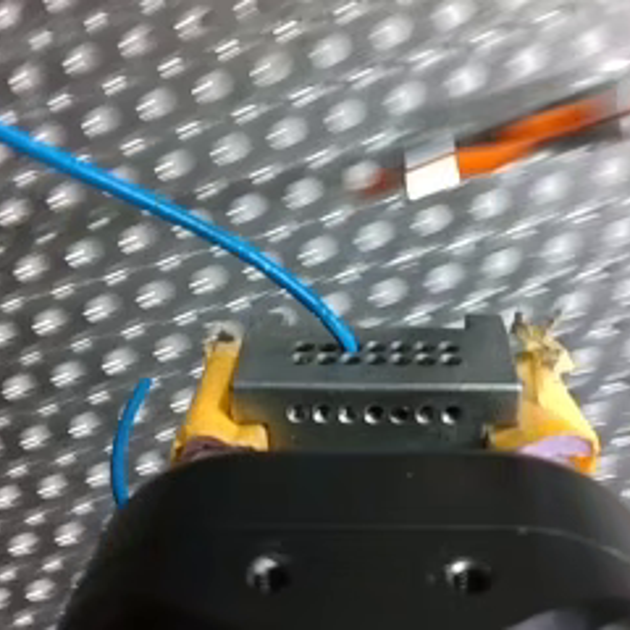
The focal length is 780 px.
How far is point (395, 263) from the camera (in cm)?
26.7
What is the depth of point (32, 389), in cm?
29.2
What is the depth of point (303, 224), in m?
0.27
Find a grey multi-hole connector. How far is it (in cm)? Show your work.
Pixel: (416, 392)
Edges: (234, 390), (515, 380)
Apparent size = √((515 - 234)² + (390 - 380)²) = 281 px
Physical size ≈ 4.5 cm
Distance from the camera = focal length · physical size / apparent size = 780 · 4.5 / 281 = 12.5 cm
